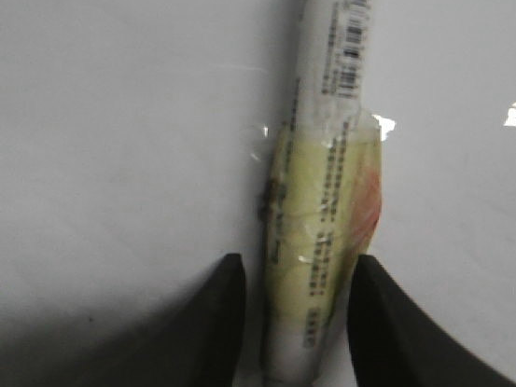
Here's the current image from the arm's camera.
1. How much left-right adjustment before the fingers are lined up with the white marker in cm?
0.5 cm to the right.
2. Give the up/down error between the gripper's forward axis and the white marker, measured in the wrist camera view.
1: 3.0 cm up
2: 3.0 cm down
1
